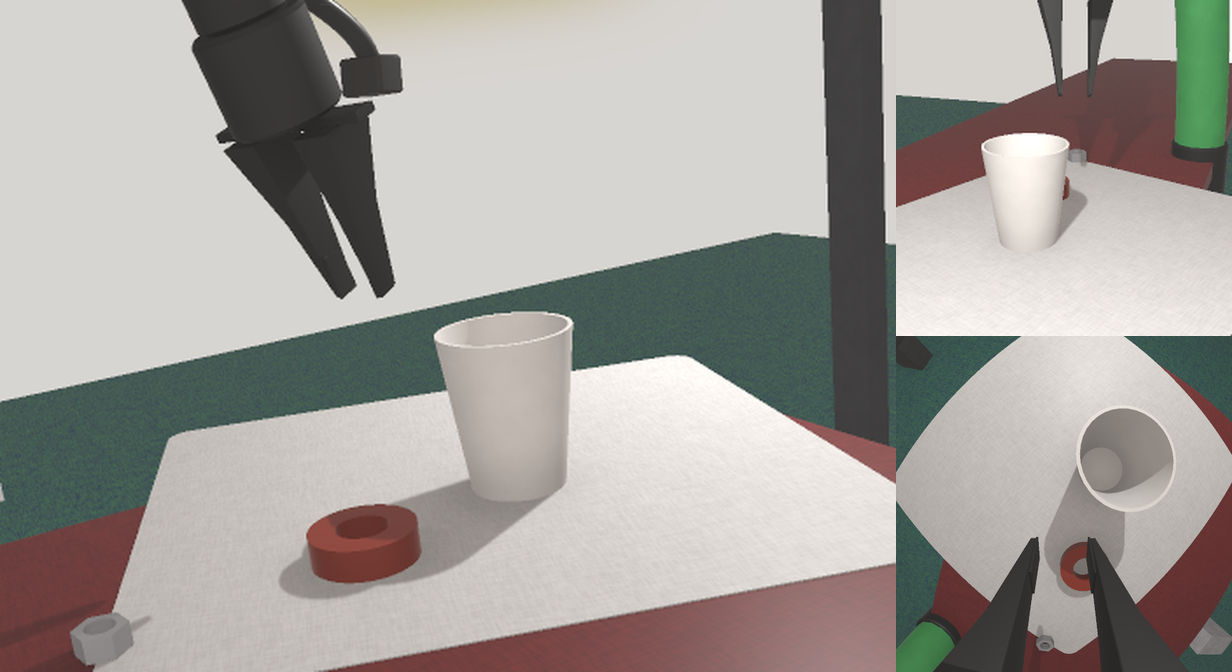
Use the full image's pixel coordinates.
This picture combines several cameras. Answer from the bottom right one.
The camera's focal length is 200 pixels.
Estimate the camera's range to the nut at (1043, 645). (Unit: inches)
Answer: I'd say 10.6 in.
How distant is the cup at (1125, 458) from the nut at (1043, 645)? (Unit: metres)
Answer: Just about 0.310 m.
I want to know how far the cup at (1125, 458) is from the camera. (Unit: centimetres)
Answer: Maybe 23.8 cm.
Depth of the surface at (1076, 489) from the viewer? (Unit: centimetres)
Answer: That's 25.7 cm.
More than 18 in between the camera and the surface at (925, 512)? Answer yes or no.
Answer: No.
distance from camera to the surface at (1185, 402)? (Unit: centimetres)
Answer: 25.5 cm.
